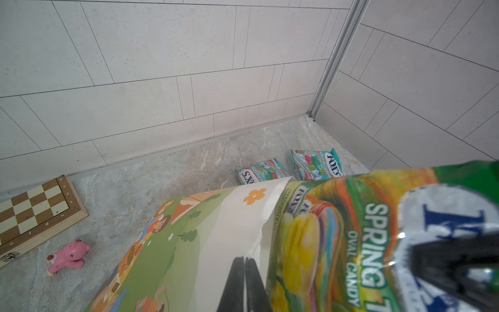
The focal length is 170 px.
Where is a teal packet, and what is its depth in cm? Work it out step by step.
Location: (317, 165)
Edges: (294, 165), (340, 163)
Size in pixels = √((340 − 294)² + (165 − 163)²) = 46 px
Real size ≈ 14.6 cm
Distance from the camera = focal length × real size ÷ size in pixels = 170 × 14.6 ÷ 46 = 54.0 cm
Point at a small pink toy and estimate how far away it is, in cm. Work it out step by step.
Location: (66, 258)
Edges: (63, 248), (72, 267)
Size in pixels = √((72 − 63)² + (267 − 248)²) = 21 px
Real size ≈ 3.8 cm
Distance from the camera = focal length × real size ÷ size in pixels = 170 × 3.8 ÷ 21 = 30.8 cm
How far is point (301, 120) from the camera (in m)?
0.721
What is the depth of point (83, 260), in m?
0.338
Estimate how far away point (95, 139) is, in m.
0.450
